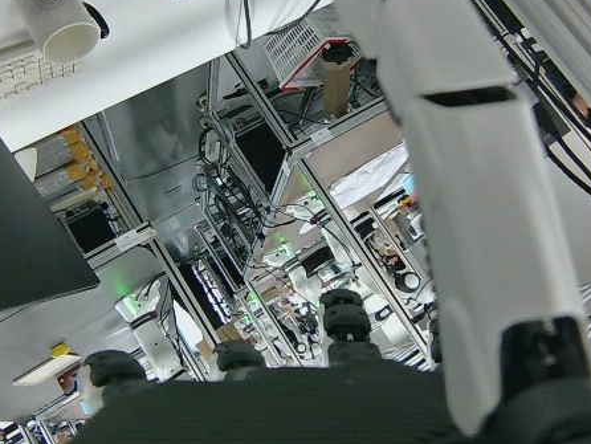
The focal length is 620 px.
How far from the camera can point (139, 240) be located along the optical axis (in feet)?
7.025

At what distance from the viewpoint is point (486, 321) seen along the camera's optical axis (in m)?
0.171

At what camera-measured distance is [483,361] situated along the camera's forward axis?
163 millimetres

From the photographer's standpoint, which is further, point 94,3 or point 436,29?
point 94,3

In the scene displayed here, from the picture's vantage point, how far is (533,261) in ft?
0.567

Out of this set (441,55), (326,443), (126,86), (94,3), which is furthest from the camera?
(126,86)

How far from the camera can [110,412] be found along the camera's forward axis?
5.61 inches

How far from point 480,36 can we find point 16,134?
1.078m

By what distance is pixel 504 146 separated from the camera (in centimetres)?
18.3

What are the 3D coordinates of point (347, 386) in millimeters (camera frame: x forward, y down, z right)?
(159, 42, 13)

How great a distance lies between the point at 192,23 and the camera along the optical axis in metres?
1.125

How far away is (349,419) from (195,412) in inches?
1.39

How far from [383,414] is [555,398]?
0.047 metres

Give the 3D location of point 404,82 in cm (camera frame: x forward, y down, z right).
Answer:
(20.4, -4.6, 3.6)

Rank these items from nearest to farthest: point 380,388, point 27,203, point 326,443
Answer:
point 326,443 → point 380,388 → point 27,203

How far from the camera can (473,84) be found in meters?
0.195

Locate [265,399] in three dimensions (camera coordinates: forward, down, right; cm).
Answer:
(15.0, 4.3, -0.7)

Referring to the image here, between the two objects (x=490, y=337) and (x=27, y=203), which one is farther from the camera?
(x=27, y=203)

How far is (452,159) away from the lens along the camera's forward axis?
18.6cm

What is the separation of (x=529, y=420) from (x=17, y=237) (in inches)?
25.00

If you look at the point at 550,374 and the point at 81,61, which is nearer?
the point at 550,374

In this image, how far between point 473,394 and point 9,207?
661mm

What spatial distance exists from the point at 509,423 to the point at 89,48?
2.785 ft
